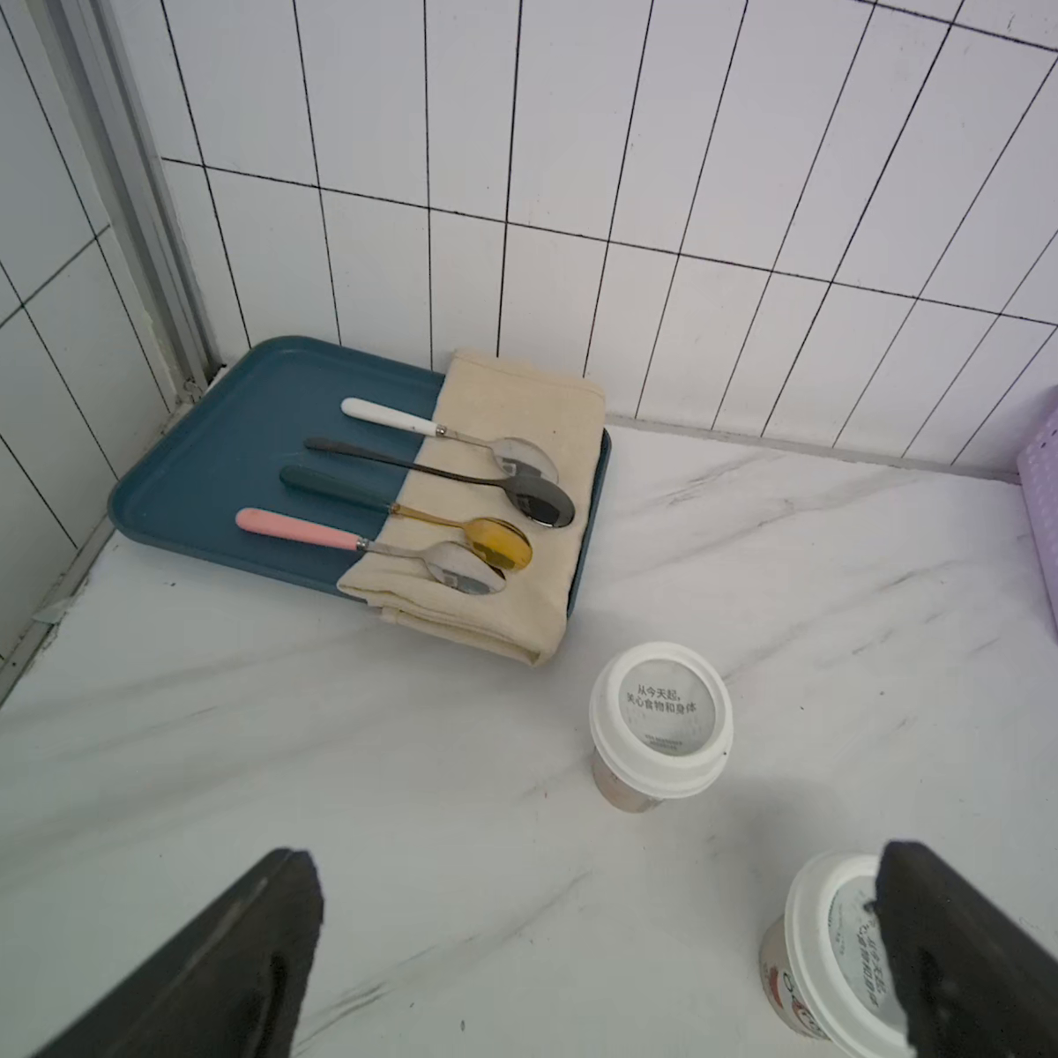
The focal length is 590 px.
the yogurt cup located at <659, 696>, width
6.6 centimeters

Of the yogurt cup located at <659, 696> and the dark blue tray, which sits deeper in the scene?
The dark blue tray

